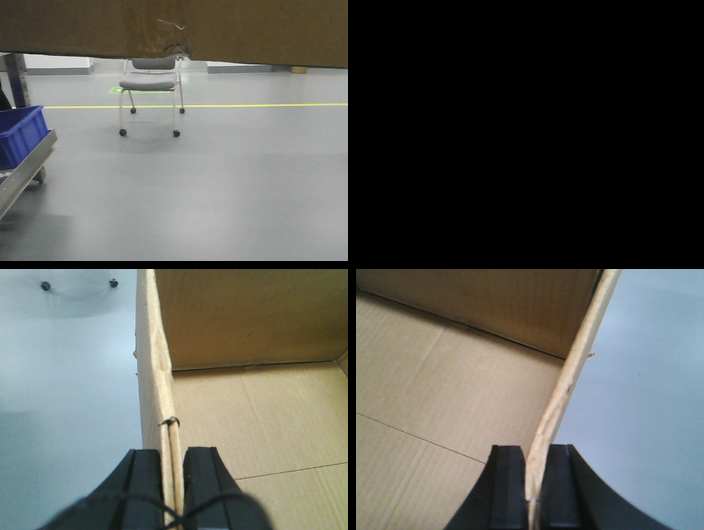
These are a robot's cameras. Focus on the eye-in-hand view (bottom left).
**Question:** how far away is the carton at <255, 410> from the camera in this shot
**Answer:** Roughly 34 cm.

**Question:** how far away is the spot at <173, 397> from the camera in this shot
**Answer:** Roughly 37 cm.

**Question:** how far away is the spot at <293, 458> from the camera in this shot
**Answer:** Roughly 32 cm.

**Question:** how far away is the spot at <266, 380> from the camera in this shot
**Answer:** Roughly 37 cm.

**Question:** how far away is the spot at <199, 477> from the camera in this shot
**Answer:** Roughly 9 cm.

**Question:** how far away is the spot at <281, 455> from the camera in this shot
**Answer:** Roughly 32 cm.

